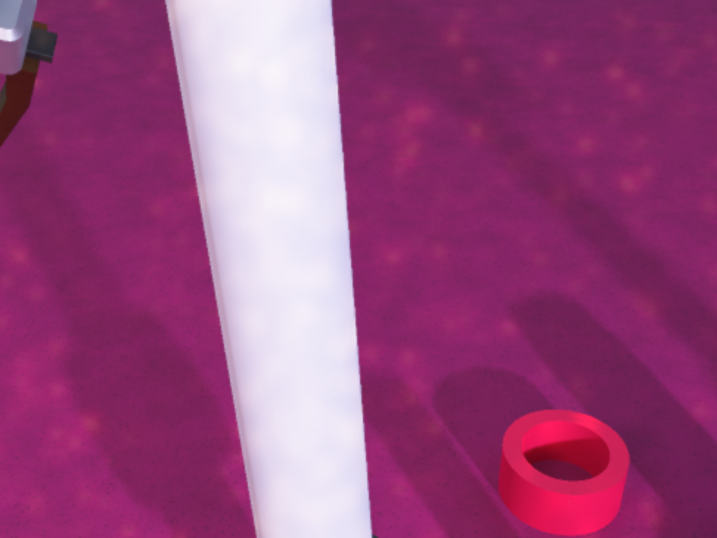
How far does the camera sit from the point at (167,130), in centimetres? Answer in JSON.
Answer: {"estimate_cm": 151.1}
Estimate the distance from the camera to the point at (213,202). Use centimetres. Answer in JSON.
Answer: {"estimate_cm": 35.6}
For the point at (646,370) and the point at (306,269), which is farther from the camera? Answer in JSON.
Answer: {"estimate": "point at (646,370)"}
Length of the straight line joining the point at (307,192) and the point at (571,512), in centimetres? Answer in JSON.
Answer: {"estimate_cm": 49.2}
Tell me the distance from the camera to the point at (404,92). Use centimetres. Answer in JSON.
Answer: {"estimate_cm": 165.6}
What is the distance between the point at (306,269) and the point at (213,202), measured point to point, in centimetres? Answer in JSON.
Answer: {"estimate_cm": 4.5}
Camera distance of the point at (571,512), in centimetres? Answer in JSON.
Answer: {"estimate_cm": 73.5}
